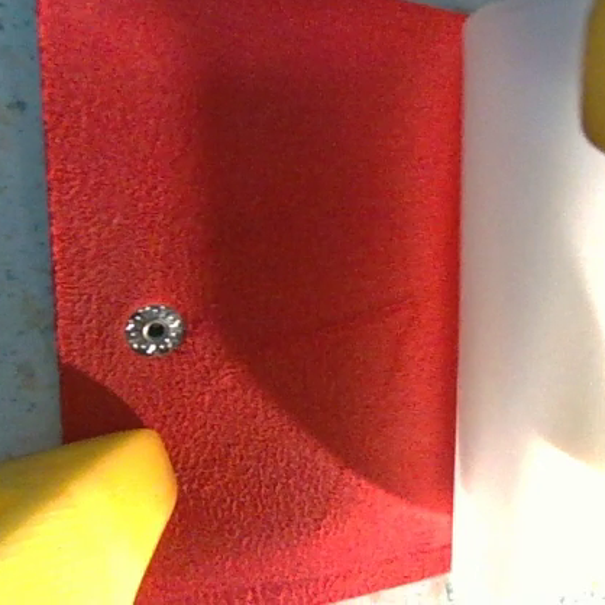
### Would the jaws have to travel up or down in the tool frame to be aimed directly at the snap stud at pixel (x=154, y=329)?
up

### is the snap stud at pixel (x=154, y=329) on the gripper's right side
no

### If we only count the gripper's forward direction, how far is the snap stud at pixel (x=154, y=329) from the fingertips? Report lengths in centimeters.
0.7cm

